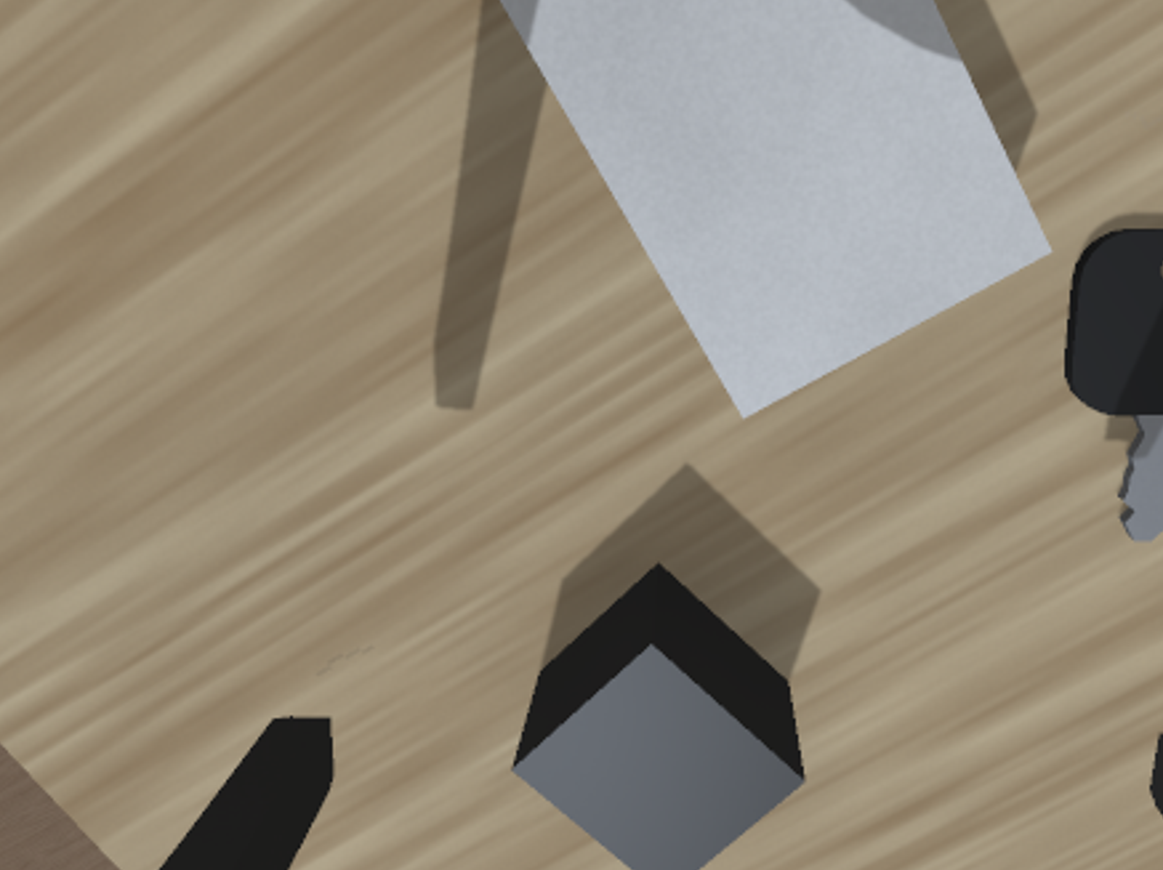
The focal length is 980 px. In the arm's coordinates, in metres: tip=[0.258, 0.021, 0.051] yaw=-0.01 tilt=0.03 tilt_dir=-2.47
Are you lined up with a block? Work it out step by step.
Block: at (661, 732)
Spot straight below the gripper: (733, 579)
Gap right in the image ≈ -0.009 m
Gap up in the image ≈ -0.010 m
Image right, in the arm's axes = (cos(yaw), sin(yaw)) = (cos(-0.01), sin(-0.01)) = (1.000, -0.010)
Image up, in the arm's axes = (-sin(yaw), cos(yaw)) = (0.010, 1.000)
Move = gap right * image right + gap up * image up = -0.009 * (1.000, -0.010) + (-0.010) * (0.010, 1.000) = (-0.009, -0.010) m
Target = tip + move = (0.258, 0.021) + (-0.009, -0.010) = (0.249, 0.011) m
Distance to move = sqrt((-0.009)^2 + (-0.010)^2) = 0.013 m
Lined up (within 0.02 m)? 0.013 < 0.02, so yes
